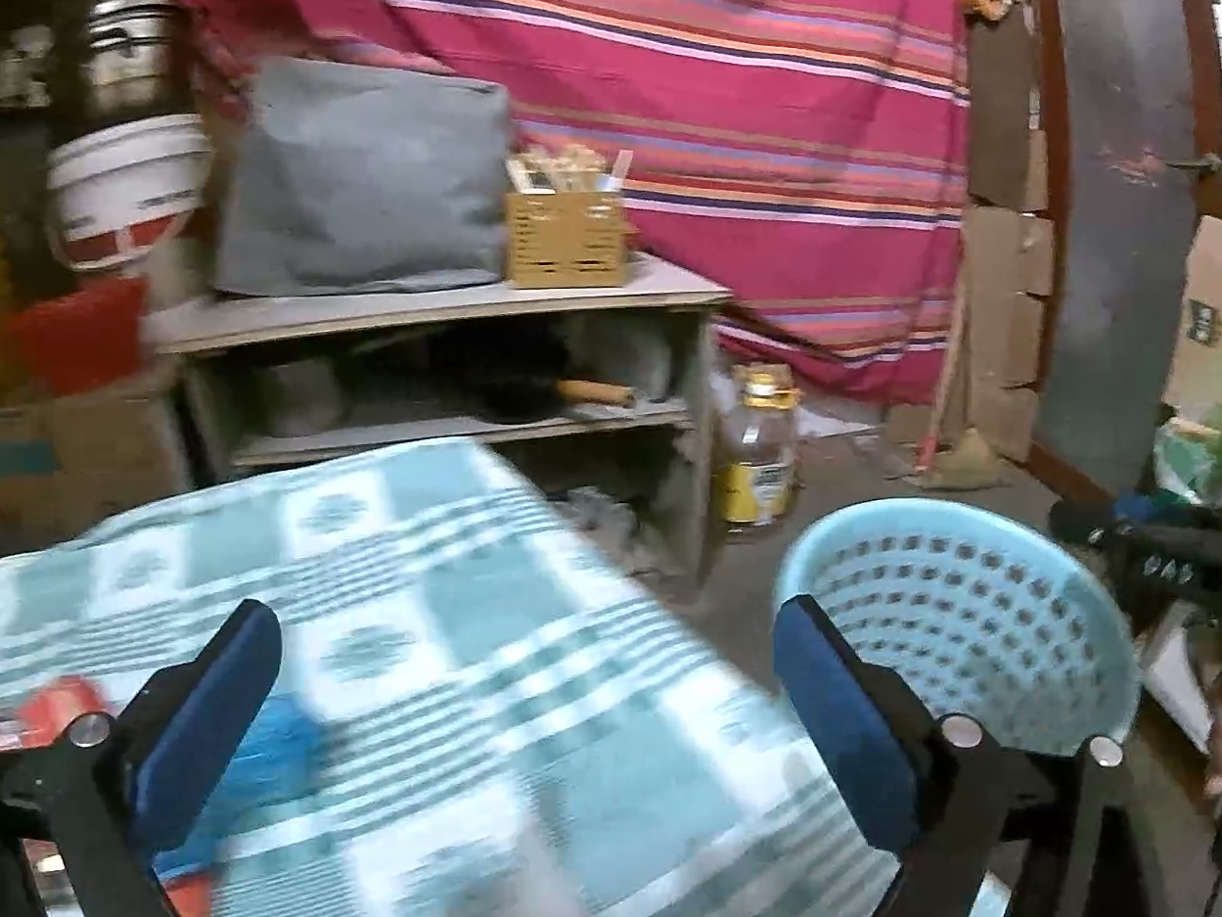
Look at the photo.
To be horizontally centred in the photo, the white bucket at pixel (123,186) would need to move right.
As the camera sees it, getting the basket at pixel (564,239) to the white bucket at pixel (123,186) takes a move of 26.8 inches left, 5.1 inches up and 1.5 inches back.
